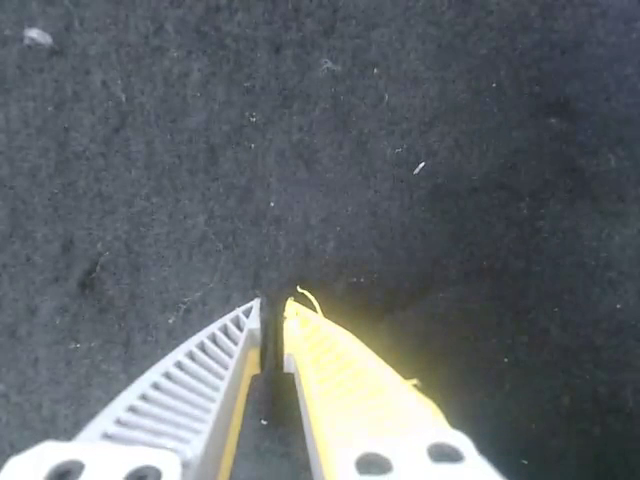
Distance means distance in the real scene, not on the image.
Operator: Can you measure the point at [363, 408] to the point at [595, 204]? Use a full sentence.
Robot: Measured in 3D, the distance from the point at [363, 408] to the point at [595, 204] is 0.098 meters.
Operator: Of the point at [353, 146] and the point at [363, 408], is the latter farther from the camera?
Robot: no
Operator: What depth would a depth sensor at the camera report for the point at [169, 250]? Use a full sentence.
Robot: The depth of the point at [169, 250] is 0.136 meters.
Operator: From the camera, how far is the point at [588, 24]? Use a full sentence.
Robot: The point at [588, 24] lies at roughly 0.136 meters from the camera.
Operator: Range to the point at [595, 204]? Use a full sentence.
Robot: The point at [595, 204] appears at a camera distance of 0.135 meters.
